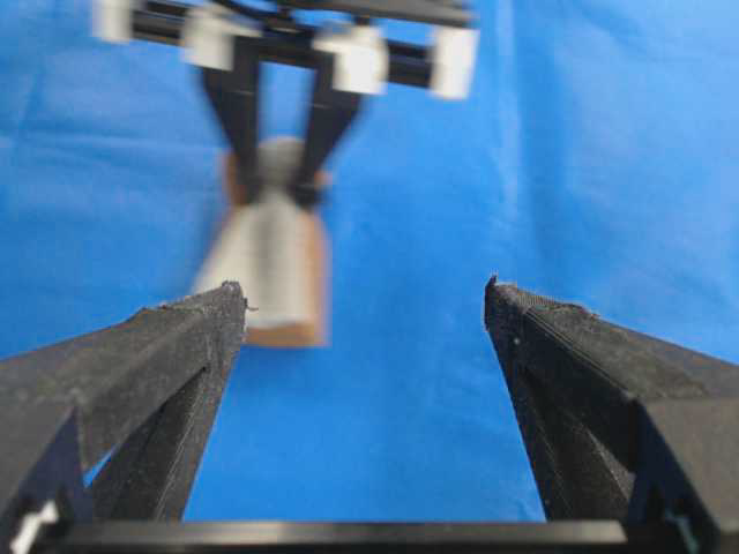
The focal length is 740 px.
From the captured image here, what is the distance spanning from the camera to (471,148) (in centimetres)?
39.1

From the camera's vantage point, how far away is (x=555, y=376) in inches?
4.79

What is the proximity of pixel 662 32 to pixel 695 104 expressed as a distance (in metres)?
0.056

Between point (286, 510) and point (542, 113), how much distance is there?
9.82 inches

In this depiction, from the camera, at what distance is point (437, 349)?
335 mm

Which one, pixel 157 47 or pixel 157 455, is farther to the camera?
pixel 157 47

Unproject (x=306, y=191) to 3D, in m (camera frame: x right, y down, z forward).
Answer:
(-0.020, -0.033, 0.300)

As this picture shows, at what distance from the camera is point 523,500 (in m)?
0.306

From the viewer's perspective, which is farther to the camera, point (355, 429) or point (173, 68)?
point (173, 68)

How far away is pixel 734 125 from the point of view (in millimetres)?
408

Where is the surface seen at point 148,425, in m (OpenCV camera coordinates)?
(-0.038, 0.028, 0.134)

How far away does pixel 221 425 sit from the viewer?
0.314 metres

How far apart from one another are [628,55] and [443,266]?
185 mm

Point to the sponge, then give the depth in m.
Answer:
(271, 260), 0.291 m

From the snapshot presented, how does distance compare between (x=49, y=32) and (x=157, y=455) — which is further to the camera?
(x=49, y=32)

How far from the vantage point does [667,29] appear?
442mm

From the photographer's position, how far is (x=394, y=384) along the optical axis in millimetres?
326

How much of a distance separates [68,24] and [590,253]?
315 mm
